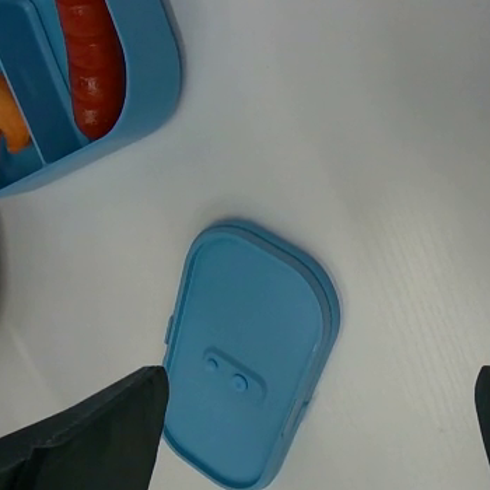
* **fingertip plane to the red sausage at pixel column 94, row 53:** 0.193 metres
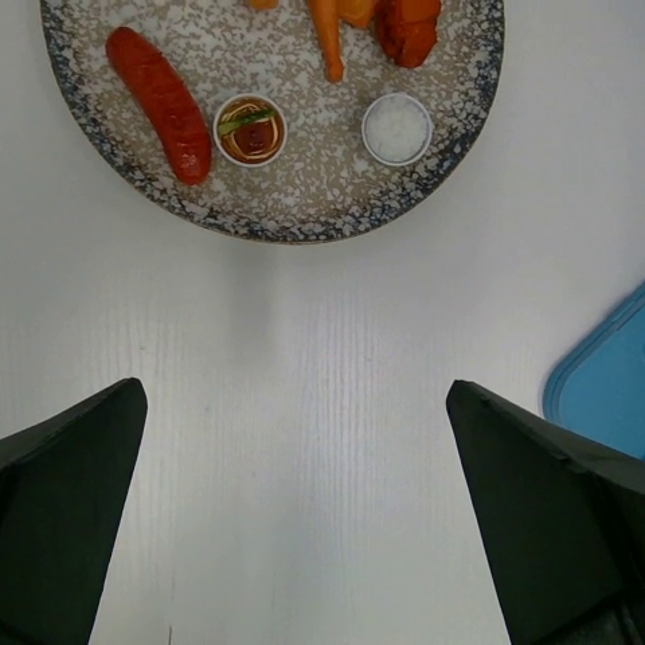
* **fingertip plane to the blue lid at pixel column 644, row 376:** 0.133 metres
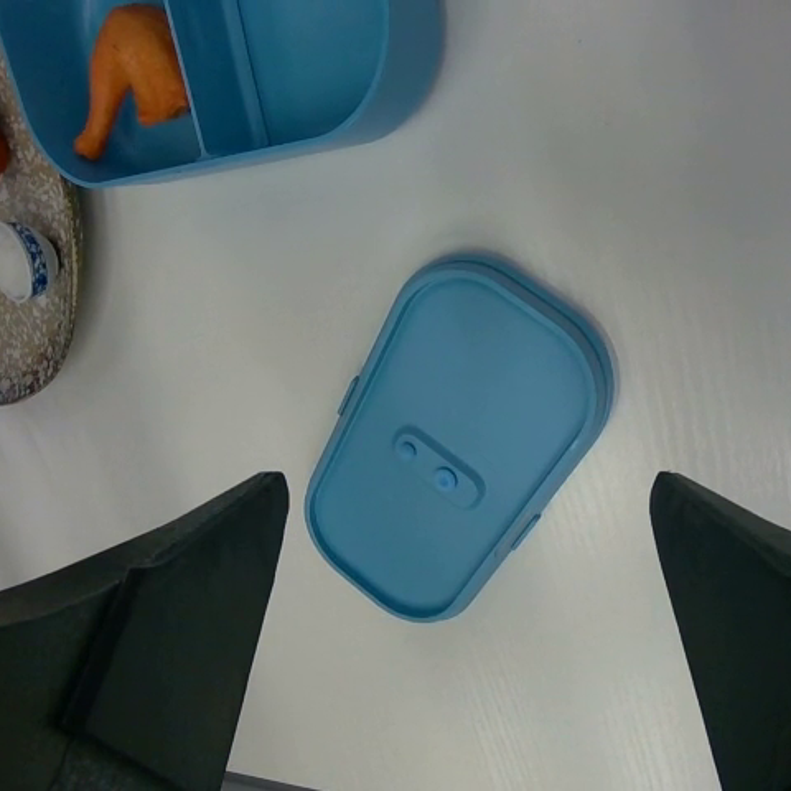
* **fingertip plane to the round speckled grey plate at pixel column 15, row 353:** 0.198 metres
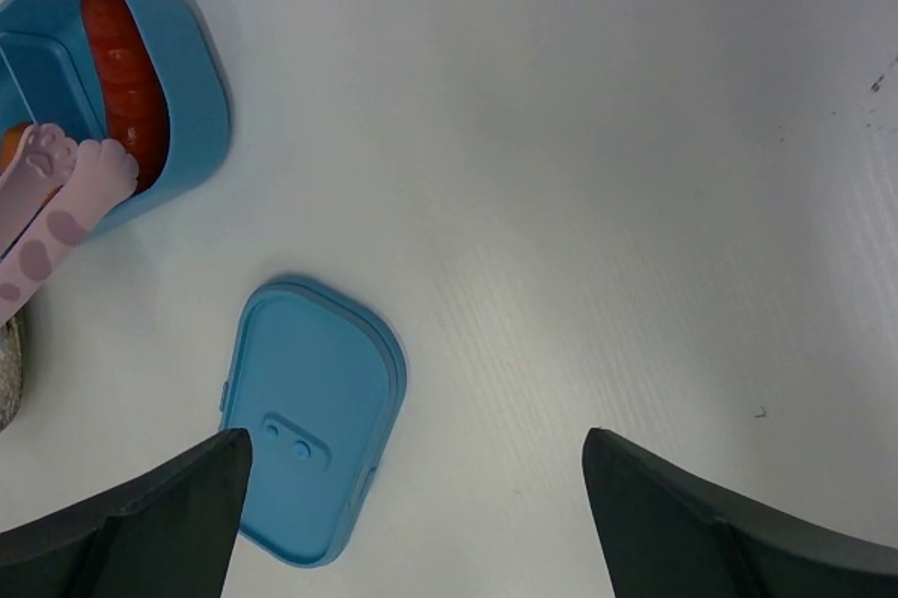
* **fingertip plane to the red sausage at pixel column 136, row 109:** 0.189 metres
